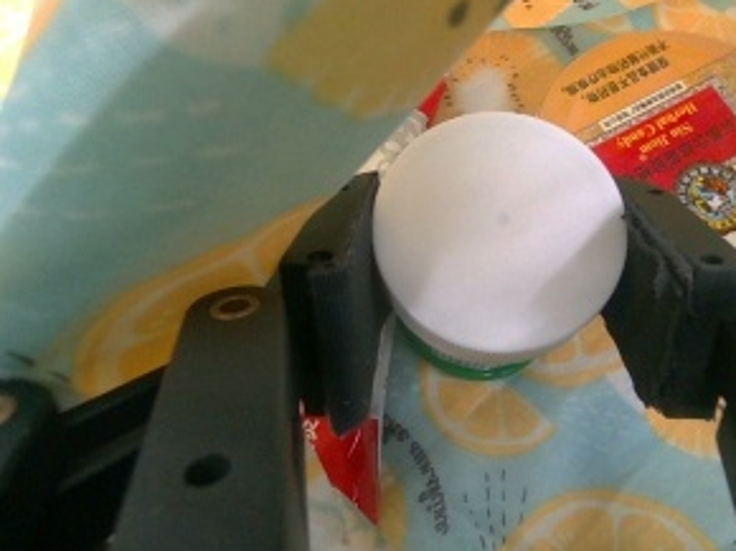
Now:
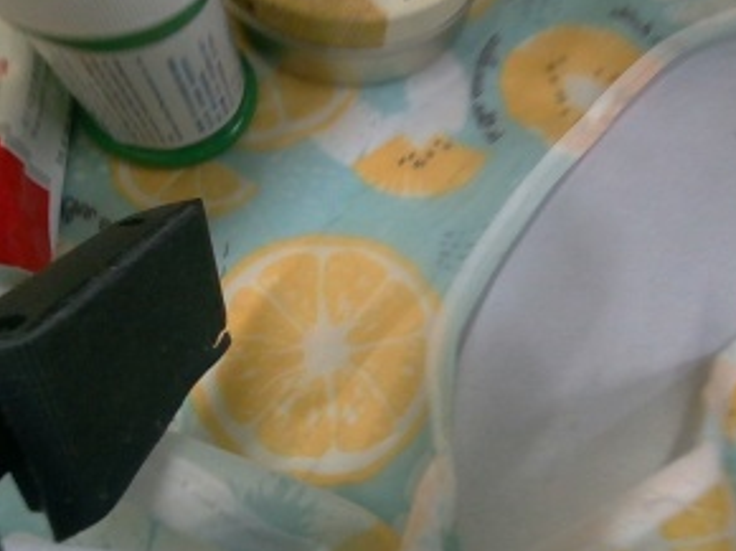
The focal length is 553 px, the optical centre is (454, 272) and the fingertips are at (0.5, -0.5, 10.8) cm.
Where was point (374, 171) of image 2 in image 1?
[664, 421]
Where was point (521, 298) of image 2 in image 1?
out of view
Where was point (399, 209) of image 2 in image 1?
[692, 470]
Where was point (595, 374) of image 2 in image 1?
out of view
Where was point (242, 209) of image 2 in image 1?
[540, 450]
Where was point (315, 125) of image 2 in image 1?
[611, 363]
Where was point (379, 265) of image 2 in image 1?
[675, 536]
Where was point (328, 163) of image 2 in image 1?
[621, 407]
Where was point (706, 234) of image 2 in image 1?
out of view
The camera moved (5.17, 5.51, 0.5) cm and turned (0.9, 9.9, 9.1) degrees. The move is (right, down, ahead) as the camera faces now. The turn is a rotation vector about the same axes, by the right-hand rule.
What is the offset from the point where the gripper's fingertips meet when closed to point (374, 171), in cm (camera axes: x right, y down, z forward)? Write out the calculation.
Match in image 1: (664, 421)
Lens distortion: small
Without the rotation = (664, 421) rotated by (-0.9, -9.9, -9.1) degrees = (582, 396)
Disparity in y = 396 − 171 = 225 px
Pixels from centre = 396 − 272 = 124 px
Depth = (focal length × move down − pixels from centre × move ahead) / disparity = (553 × 5.51 − 124 × 0.5) / 225 = (3047.03 − 62) / 225 = 2985.03 / 225 = 13.3 cm
Right of the camera = (x − centre x) × depth / focal length = (374 − 454) × 13.3 / 553 = -1.9 cm
Down from the camera = (y − centre y) × depth / focal length = (171 − 272) × 13.3 / 553 = -2.4 cm
From the fingertips = (right, down, depth) − fingertips = (-1.9, -2.4, 13.3) − (0.5, -0.5, 10.8) = (-2.4, -1.9, 2.5) cm
Between the fingers? no
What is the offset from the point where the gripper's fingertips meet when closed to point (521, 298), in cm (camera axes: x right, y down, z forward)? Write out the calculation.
Match in image 1: out of view, so can't triangulate
Depth by eye ≈ 12.8 cm
Right of the camera = (x − centre x) × depth / focal length = (521 − 454) × 12.8 / 553 = 1.6 cm
Down from the camera = (y − centre y) × depth / focal length = (298 − 272) × 12.8 / 553 = 0.6 cm
From the fingertips = (right, down, depth) − fingertips = (1.6, 0.6, 12.8) − (0.5, -0.5, 10.8) = (1.1, 1.1, 2.0) cm
Between the fingers? no
